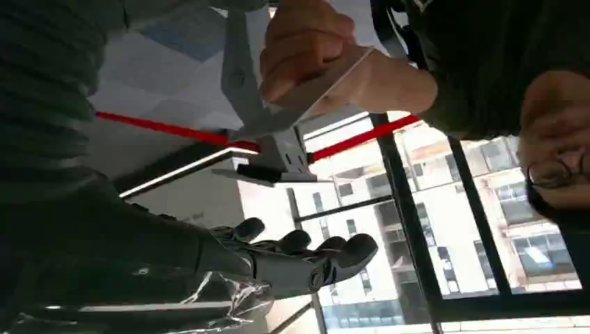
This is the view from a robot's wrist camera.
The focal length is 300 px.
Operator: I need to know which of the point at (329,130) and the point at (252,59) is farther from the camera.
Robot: The point at (329,130)
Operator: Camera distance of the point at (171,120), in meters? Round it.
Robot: 3.0 meters
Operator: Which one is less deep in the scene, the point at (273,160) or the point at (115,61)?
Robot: The point at (273,160)
